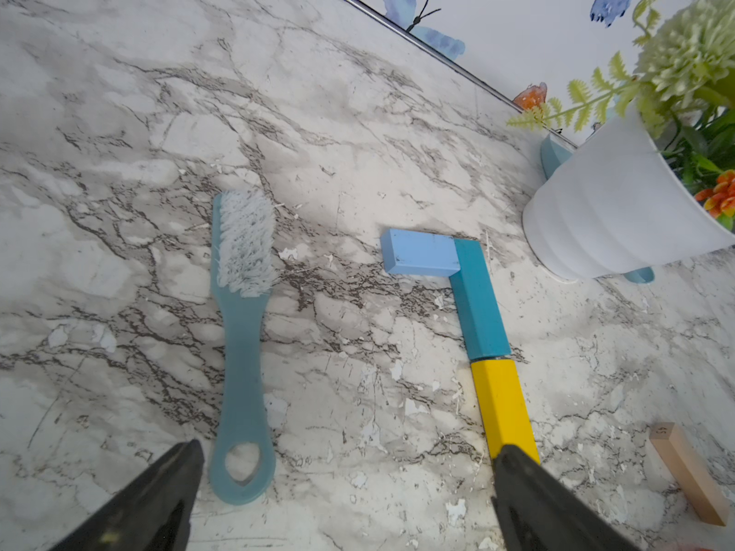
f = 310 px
### Judging by the image, how wide do you think the light-blue bar at pixel (418, 251) is? [cm]
3.1 centimeters

### Which one is closer to the lens, the pale-teal brush at pixel (241, 343) or the light-blue bar at pixel (418, 251), in this image?
The pale-teal brush

### Judging from the image, how far is the teal bar at pixel (478, 301) from the pale-teal brush at pixel (241, 343)? [cm]
17.4 centimeters

